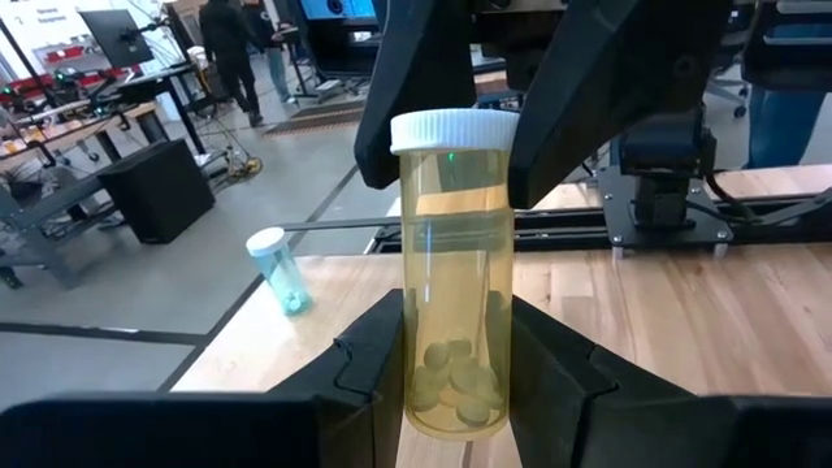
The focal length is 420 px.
Q1. For the yellow bottle, is its width over 40 mm?
A1. No.

Q2. Range to the yellow bottle? A rough figure will do.
A2. From where the picture was taken, the yellow bottle is about 77 mm away.

Q3. Next: overall length of the yellow bottle. A rough figure will do.
A3. The estimated length of the yellow bottle is 66 mm.

